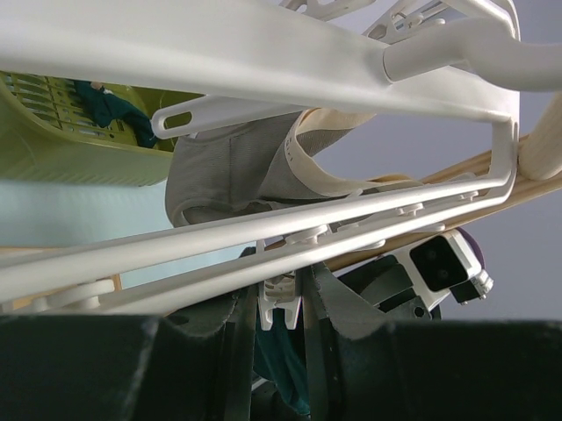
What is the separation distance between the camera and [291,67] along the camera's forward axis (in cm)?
9.5

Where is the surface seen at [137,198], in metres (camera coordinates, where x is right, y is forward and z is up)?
(-0.262, 0.631, 0.017)

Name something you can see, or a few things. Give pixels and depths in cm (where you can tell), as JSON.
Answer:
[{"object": "cream band", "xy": [304, 167]}, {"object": "white clip peg", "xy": [279, 297], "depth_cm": 13.1}]

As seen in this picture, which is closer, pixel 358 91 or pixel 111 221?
pixel 358 91

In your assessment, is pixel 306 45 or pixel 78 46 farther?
pixel 306 45

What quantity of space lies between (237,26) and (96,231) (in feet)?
1.743

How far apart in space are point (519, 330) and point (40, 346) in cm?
4.7

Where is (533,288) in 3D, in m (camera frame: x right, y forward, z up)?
(0.546, 0.733, -0.176)

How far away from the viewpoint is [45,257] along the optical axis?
0.068 metres

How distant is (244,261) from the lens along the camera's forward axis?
0.100 m

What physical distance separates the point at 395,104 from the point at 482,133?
820 mm

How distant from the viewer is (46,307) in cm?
7.3

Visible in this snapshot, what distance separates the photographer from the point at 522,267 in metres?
0.746

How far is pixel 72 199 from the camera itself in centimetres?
52.4

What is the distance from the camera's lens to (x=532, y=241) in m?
0.744

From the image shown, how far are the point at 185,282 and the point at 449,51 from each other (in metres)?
0.106

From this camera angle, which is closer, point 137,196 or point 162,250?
point 162,250

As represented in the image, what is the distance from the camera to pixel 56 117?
52.6cm
